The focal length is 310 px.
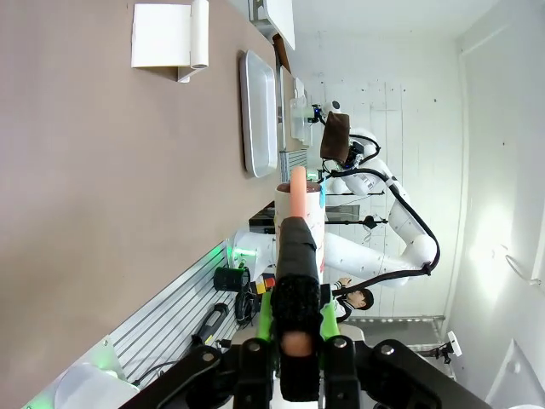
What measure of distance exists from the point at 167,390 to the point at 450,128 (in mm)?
3897

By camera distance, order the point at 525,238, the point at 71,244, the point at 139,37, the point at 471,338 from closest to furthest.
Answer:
the point at 71,244 < the point at 139,37 < the point at 525,238 < the point at 471,338

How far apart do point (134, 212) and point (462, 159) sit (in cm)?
379.2

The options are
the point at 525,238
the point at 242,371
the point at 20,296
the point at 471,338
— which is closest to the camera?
the point at 242,371

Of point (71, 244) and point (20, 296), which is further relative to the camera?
point (71, 244)

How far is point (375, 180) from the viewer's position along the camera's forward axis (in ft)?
3.95

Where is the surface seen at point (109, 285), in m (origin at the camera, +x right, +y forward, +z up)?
(-0.204, 0.343, -0.096)

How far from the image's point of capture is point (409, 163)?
11.208 feet

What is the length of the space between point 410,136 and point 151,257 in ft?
11.64

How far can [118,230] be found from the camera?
1.192 ft

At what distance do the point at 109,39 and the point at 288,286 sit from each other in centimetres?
37.8

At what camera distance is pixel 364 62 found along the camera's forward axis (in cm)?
328.1

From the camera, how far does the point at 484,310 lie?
253.9 centimetres

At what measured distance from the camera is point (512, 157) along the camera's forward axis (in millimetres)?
2111

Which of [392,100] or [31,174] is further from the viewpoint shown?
[392,100]

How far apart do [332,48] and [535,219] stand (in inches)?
112.67

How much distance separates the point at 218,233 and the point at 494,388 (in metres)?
2.96

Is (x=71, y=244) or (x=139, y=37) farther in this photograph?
(x=139, y=37)

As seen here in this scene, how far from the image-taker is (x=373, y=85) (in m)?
3.33

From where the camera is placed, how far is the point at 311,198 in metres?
0.22

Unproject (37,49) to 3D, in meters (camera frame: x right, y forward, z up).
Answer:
(-0.235, 0.214, 0.159)

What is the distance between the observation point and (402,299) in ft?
12.52

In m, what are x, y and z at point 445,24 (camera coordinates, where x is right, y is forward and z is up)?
(1.880, 2.554, 2.004)
